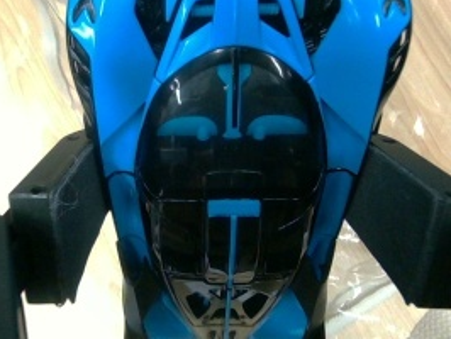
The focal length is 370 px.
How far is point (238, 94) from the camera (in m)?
0.076
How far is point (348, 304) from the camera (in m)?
0.274
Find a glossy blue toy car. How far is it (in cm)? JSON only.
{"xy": [239, 29], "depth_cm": 7.4}
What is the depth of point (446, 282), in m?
0.071
